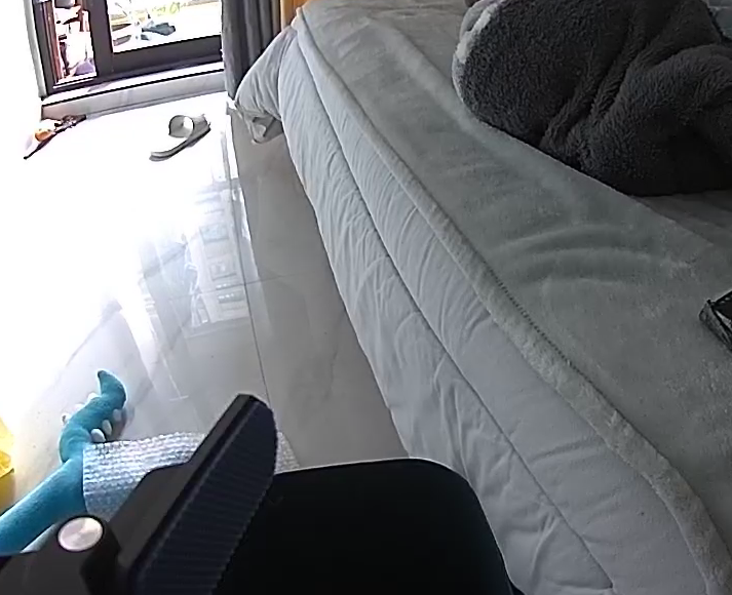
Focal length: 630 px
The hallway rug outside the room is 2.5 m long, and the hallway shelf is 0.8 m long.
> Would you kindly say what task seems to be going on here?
No clear task can be made out, though the camera is moving or waiting in a bedroom.
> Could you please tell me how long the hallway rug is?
2.5 m
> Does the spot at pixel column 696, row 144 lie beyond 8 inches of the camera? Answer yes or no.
yes
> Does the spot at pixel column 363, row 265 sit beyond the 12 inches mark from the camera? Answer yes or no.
yes
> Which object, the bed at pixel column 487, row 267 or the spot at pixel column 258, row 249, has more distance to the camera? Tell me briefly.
The spot at pixel column 258, row 249 is deeper.
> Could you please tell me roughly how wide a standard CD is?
A standard CD is about 12 centimetres in diameter.
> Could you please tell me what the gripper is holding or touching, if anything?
The gripper doesn't appear to be clearly holding anything.
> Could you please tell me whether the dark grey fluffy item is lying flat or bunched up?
Bunched up
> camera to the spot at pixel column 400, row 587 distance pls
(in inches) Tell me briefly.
Close to 22.9 inches.
